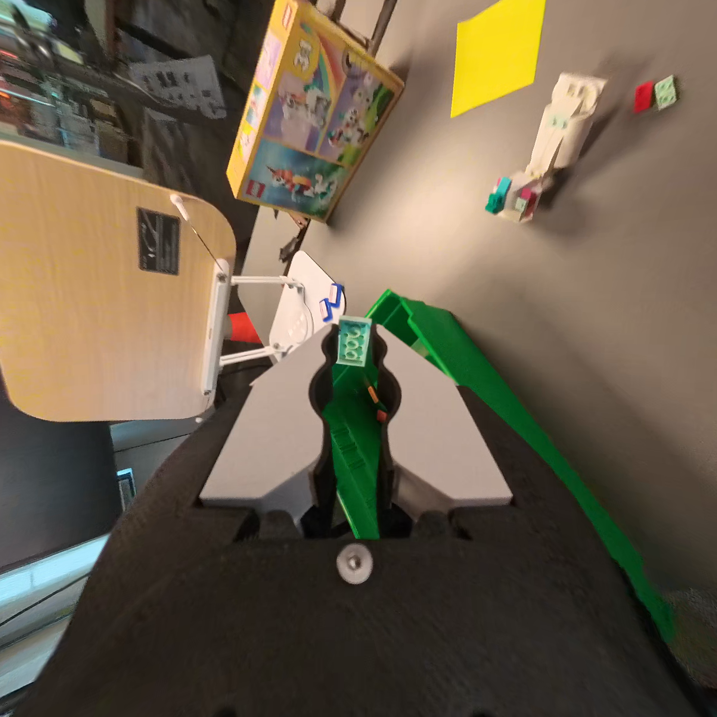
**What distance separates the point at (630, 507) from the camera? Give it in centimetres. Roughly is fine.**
Its depth is about 24 centimetres.

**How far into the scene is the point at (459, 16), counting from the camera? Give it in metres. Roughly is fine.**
0.30 metres from the camera.

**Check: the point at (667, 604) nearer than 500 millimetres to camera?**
yes

